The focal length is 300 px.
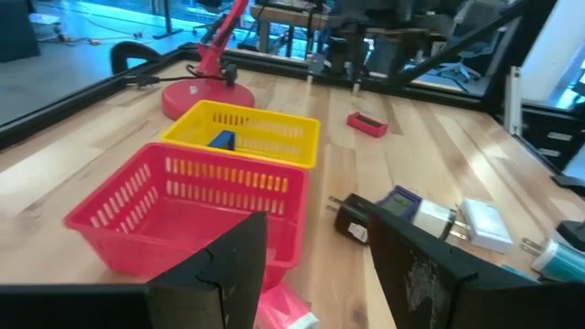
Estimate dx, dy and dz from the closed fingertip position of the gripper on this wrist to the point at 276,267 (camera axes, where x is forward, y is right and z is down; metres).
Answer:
(0.079, -0.022, 0.045)

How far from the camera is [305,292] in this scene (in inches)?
9.29

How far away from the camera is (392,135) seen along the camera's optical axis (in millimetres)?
515

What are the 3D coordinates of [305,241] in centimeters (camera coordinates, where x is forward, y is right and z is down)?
(28.3, 1.1, 7.1)

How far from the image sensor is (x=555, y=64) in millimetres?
3889

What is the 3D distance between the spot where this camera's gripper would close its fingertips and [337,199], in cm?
23.1

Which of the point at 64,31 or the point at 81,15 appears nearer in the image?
the point at 64,31

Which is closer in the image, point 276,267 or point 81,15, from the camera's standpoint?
point 276,267

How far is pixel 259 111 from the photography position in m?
0.378

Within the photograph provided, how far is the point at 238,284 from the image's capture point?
0.220 feet

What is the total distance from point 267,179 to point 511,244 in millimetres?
253

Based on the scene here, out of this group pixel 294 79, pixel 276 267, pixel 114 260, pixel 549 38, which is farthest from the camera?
pixel 549 38

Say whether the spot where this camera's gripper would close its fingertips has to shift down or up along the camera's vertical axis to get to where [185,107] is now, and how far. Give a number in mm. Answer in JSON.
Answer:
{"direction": "up", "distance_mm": 109}

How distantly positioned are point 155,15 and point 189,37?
2.565ft

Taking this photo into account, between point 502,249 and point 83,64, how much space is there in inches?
161.33

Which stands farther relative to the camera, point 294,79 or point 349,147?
point 294,79

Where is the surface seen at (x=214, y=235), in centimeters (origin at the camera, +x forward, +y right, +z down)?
(27.1, -7.3, 6.2)

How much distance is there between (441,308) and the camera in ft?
0.207

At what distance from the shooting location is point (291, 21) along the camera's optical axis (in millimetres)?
2029

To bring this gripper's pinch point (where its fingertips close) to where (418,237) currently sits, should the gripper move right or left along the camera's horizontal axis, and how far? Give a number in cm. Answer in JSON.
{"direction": "right", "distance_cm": 2.3}

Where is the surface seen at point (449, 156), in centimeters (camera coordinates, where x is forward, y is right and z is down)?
(47.6, 25.0, -1.8)

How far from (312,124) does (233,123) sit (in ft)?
0.337

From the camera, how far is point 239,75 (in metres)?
0.680

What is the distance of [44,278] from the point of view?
0.216m

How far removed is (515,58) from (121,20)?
5.405 m

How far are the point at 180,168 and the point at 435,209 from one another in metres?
0.260

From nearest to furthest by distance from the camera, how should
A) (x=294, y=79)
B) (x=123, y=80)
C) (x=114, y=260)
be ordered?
(x=114, y=260), (x=123, y=80), (x=294, y=79)
